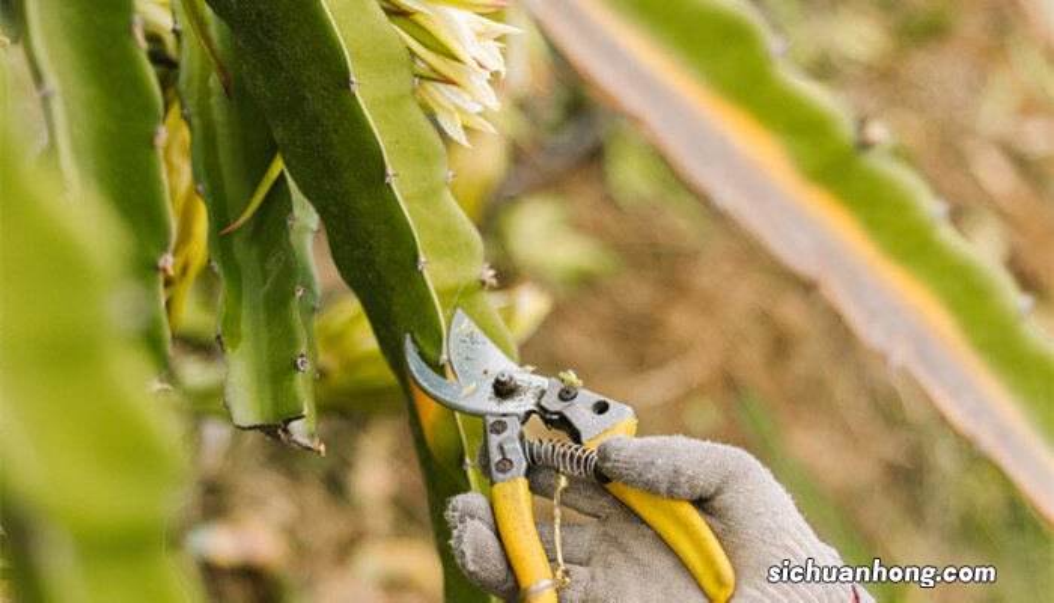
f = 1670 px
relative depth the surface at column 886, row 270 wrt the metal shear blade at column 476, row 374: 19.0 cm
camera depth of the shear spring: 71.8 cm
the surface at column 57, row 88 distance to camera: 76.5 cm
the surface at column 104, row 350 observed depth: 46.6 cm
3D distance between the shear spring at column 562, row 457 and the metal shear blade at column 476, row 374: 6.4 cm
